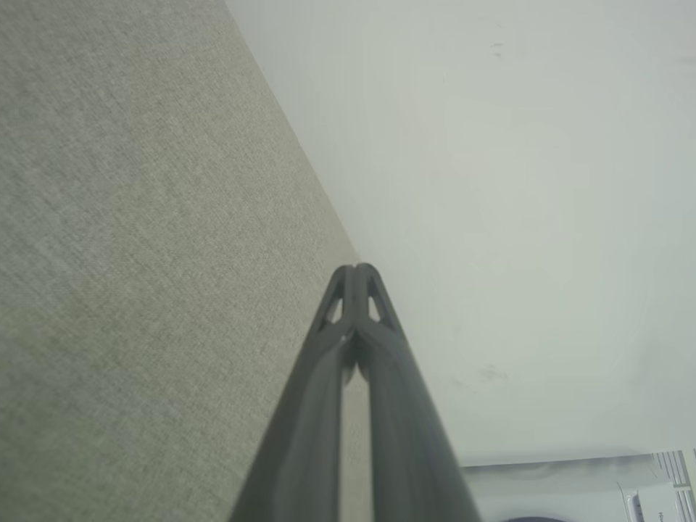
**What depth does the camera see pixel x=53, y=344 at? Reply in plain English.**
The distance from the camera to pixel x=53, y=344 comes out to 5.2 inches.

**Which of pixel x=103, y=407 and pixel x=450, y=349 is at the greater distance from the camera? Reply in plain English.**
Of pixel x=103, y=407 and pixel x=450, y=349, the one farther from the camera is pixel x=450, y=349.

**pixel x=504, y=357 vs pixel x=130, y=96, which is further away
Reply in plain English.**
Seen from the camera, of pixel x=504, y=357 and pixel x=130, y=96 the further one is pixel x=504, y=357.

**Nearer to camera: pixel x=665, y=283, or pixel x=58, y=322? Reply in plain English.**
Of pixel x=665, y=283 and pixel x=58, y=322, the shallower in depth is pixel x=58, y=322.

**How much is the distance from pixel x=130, y=96 to pixel x=53, y=344? Reply in plain English.**
Going straight from pixel x=130, y=96 to pixel x=53, y=344 covers 5.0 inches.

